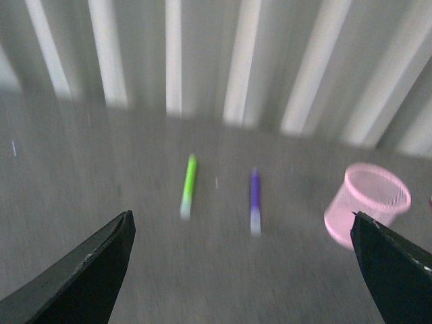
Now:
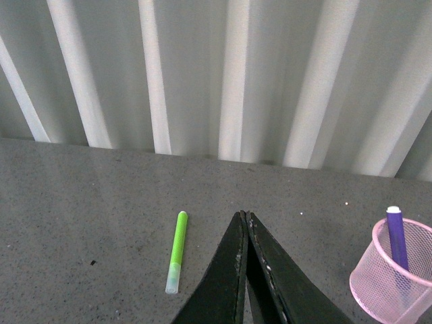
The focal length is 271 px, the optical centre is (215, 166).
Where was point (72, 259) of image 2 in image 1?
[102, 187]
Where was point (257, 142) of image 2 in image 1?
[259, 106]
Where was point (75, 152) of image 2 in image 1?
[93, 104]
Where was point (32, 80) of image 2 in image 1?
[58, 32]
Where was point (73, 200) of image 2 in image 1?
[96, 142]
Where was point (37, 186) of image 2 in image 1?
[63, 129]
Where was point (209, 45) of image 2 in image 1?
[225, 13]
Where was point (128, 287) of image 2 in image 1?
[150, 210]
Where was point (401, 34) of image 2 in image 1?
[394, 19]
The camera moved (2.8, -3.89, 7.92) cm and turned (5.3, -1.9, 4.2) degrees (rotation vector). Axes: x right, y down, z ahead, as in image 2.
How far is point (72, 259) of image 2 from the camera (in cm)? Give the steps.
Same point in image 1: (102, 187)
Lens distortion: small
Corrected for the turn = (102, 187) rotated by (-5.3, 1.9, -4.2) degrees = (114, 220)
Disparity in x = 114 - 72 = 42 px
Pixels from centre = 114 - 215 = -101 px
Depth = (focal length * move right - pixels from centre * move ahead) / disparity = (271 * 2.8 - (-101) * 7.92) / 42 = (758.8 - (-799.92)) / 42 = 1558.72 / 42 = 37.1 cm
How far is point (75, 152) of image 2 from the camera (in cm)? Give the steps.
Same point in image 1: (93, 104)
Lens distortion: small
Corrected for the turn = (93, 104) rotated by (-5.3, 1.9, -4.2) degrees = (102, 139)
Disparity in x = 102 - 75 = 27 px
Pixels from centre = 102 - 215 = -113 px
Depth = (focal length * move right - pixels from centre * move ahead) / disparity = (271 * 2.8 - (-113) * 7.92) / 27 = (758.8 - (-894.96)) / 27 = 1653.76 / 27 = 61.3 cm
